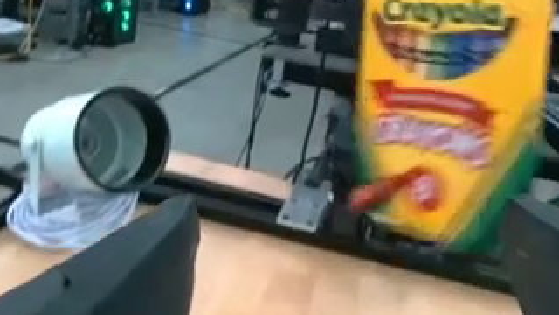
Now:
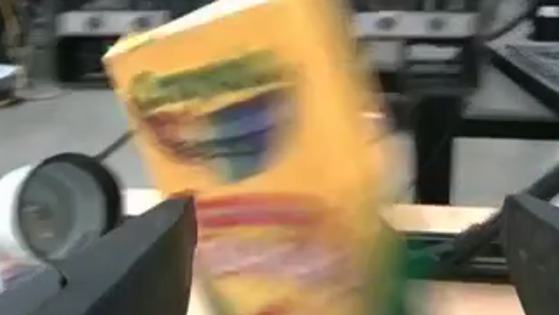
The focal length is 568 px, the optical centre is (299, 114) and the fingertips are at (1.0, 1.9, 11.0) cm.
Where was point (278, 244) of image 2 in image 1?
[443, 128]
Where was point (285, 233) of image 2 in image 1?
[452, 122]
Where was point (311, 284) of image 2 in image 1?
[456, 159]
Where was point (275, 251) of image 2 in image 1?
[438, 132]
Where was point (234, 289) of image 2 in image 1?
[391, 154]
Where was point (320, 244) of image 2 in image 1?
[476, 134]
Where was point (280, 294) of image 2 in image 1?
[428, 162]
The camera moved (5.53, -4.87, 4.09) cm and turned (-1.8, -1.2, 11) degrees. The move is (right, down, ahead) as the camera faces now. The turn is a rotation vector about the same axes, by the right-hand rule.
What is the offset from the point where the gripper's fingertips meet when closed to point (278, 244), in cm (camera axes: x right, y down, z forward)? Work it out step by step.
Match in image 1: (443, 128)
Lens distortion: small
With the camera's turn undone = (443, 128) rotated by (1.8, 1.2, -11) degrees = (454, 81)
Parallax in x = 454 - 278 = 176 px
Pixels from centre = 454 - 299 = 155 px
Depth = (focal length · move right - pixels from centre · move ahead) / parallax = (568 · 5.53 - 155 · 4.09) / 176 = (3141.04 - 633.95) / 176 = 2507.09 / 176 = 14.2 cm
Right of the camera = (x - centre x) · depth / focal length = (278 - 299) · 14.2 / 568 = -0.5 cm
Down from the camera = (y - centre y) · depth / focal length = (244 - 114) · 14.2 / 568 = 3.2 cm
From the fingertips = (right, down, depth) - fingertips = (-0.5, 3.2, 14.2) - (1.0, 1.9, 11.0) = (-1.5, 1.3, 3.2) cm
Is that point where the fingertips would close? no
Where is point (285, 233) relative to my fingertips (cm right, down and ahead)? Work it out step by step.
Match in image 1: (452, 122)
Lens distortion: small
With the camera's turn undone = (452, 122) rotated by (1.8, 1.2, -11) degrees = (462, 74)
Parallax in x = 462 - 285 = 177 px
Pixels from centre = 462 - 299 = 163 px
Depth = (focal length · move right - pixels from centre · move ahead) / parallax = (568 · 5.53 - 163 · 4.09) / 177 = (3141.04 - 666.67) / 177 = 2474.37 / 177 = 14.0 cm
Right of the camera = (x - centre x) · depth / focal length = (285 - 299) · 14.0 / 568 = -0.3 cm
Down from the camera = (y - centre y) · depth / focal length = (233 - 114) · 14.0 / 568 = 2.9 cm
From the fingertips = (right, down, depth) - fingertips = (-0.3, 2.9, 14.0) - (1.0, 1.9, 11.0) = (-1.3, 1.0, 3.0) cm
Is that point where the fingertips would close? no
